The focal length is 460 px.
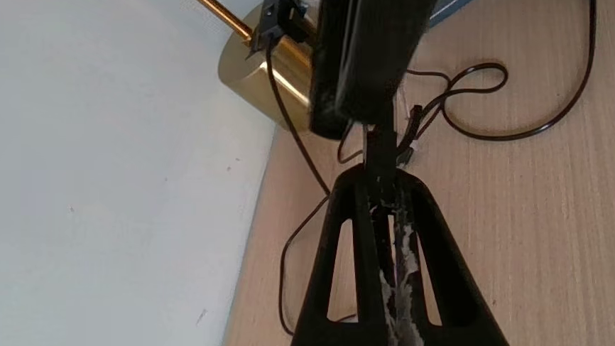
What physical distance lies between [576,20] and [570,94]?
70mm

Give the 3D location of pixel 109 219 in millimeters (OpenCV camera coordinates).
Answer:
(-180, 44, 430)

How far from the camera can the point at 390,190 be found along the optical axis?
118mm

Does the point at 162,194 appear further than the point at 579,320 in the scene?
Yes

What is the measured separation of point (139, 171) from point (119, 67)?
0.105 m

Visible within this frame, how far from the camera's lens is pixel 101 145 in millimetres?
442

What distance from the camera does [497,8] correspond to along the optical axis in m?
0.422

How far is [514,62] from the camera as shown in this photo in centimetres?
38.2

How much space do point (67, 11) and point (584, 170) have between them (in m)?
0.460

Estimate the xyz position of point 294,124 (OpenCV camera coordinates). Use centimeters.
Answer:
(-1.4, -5.5, 53.7)

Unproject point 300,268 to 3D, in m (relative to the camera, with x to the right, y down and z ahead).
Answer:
(-0.006, 0.096, 0.458)

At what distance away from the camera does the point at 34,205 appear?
39.0 centimetres

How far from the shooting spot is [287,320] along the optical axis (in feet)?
1.434

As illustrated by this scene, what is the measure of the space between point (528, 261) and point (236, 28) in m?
0.371

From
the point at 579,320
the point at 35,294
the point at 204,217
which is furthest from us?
the point at 204,217

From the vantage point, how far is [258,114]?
586 mm

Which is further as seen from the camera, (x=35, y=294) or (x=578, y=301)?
(x=35, y=294)

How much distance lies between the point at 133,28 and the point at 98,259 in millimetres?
239

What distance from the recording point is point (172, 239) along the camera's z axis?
1.538 ft

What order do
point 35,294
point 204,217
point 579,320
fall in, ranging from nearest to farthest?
point 579,320 < point 35,294 < point 204,217

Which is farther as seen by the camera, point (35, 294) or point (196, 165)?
point (196, 165)

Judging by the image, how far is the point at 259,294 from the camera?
0.477 m

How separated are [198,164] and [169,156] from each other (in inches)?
1.34
